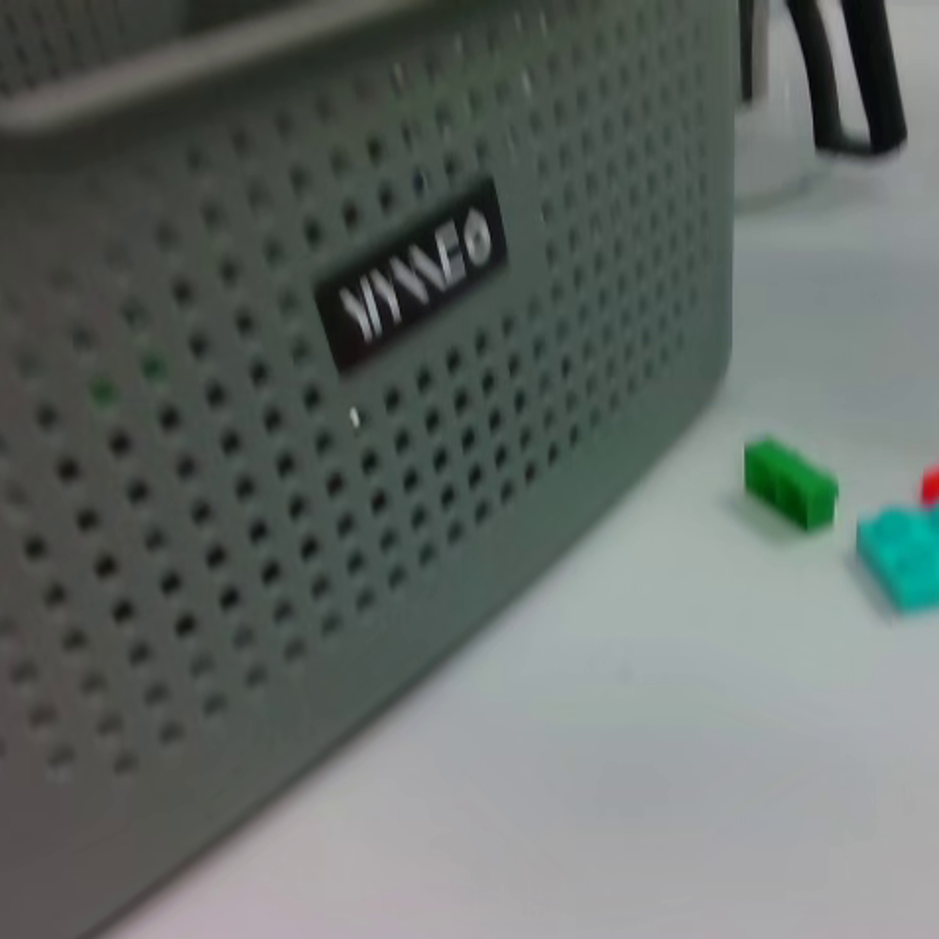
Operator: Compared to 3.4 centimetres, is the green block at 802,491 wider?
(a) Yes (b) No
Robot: b
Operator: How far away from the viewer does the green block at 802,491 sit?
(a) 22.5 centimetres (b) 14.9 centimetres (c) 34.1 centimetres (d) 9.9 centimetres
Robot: c
